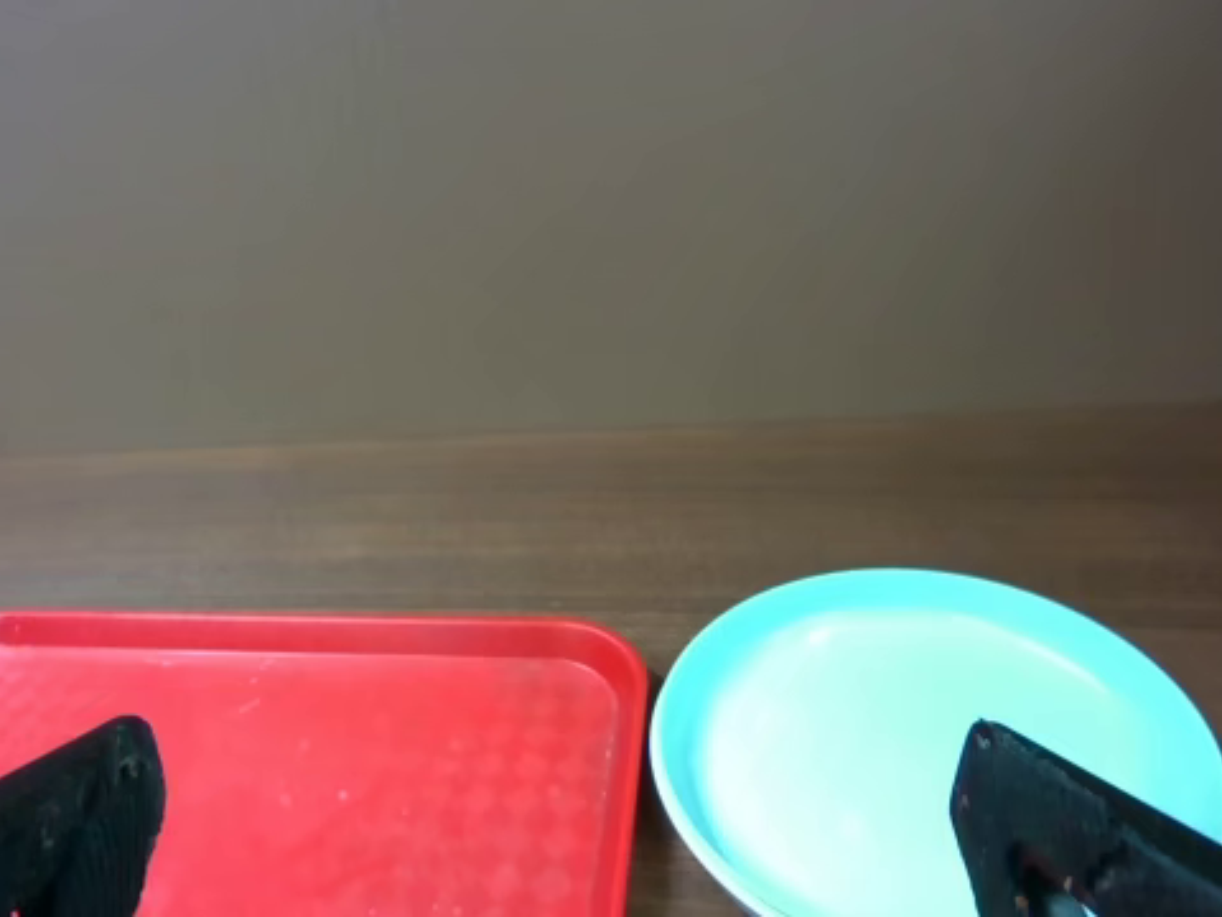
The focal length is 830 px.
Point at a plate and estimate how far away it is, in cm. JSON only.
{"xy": [828, 689], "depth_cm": 34.8}
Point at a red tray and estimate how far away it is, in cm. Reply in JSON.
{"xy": [398, 752], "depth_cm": 34.9}
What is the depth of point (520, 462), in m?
0.598
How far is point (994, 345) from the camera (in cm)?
56.2
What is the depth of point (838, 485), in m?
0.512
